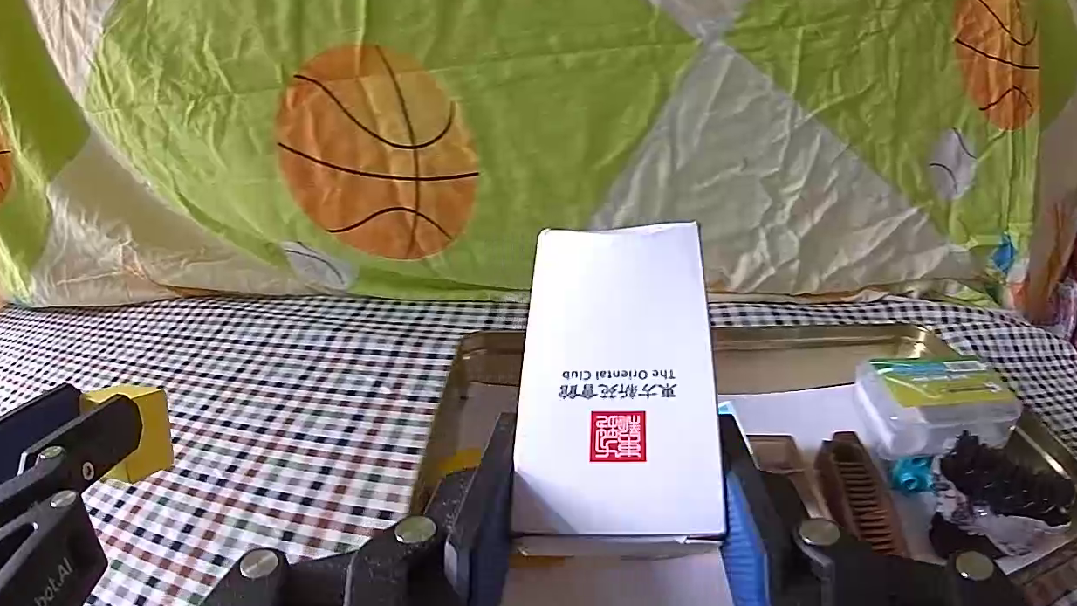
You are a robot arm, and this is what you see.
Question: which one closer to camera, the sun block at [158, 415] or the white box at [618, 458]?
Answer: The white box

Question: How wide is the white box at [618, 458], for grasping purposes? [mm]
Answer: Roughly 40 mm

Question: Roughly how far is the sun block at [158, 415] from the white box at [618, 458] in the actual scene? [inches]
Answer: Roughly 6.3 in

